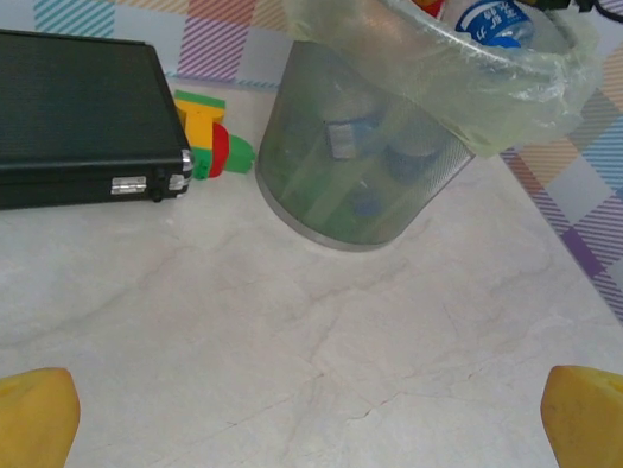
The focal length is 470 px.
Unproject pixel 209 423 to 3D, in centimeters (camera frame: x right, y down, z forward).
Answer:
(-8.3, 15.4, 38.2)

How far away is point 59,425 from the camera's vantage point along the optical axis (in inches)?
3.48

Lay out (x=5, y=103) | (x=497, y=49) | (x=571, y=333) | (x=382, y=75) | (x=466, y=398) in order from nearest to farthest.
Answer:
(x=497, y=49)
(x=382, y=75)
(x=5, y=103)
(x=466, y=398)
(x=571, y=333)

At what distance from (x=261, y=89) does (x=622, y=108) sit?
565 millimetres

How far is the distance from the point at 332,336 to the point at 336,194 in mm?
145

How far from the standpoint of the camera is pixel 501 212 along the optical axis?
0.73 meters

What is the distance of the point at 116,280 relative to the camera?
425mm

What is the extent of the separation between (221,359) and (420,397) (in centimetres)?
20.3

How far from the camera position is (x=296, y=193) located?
20.06 inches

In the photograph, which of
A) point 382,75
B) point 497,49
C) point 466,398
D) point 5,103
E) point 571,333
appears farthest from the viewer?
point 571,333

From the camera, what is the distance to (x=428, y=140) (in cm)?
41.0

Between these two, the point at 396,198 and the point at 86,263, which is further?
the point at 396,198

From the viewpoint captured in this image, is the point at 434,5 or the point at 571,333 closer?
the point at 434,5

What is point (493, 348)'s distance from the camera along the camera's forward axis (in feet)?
1.79

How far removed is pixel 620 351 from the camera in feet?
2.06

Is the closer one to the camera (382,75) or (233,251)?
(382,75)

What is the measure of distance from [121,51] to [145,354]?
1.122 feet

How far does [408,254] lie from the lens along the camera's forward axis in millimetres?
589

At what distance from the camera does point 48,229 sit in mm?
430

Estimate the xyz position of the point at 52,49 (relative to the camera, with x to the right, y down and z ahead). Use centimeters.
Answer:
(-27.5, -19.6, 48.0)

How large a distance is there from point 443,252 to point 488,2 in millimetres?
303

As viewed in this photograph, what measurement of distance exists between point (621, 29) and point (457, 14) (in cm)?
42.0

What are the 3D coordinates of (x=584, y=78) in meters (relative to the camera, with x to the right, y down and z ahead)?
(0.216, -0.123, 0.365)
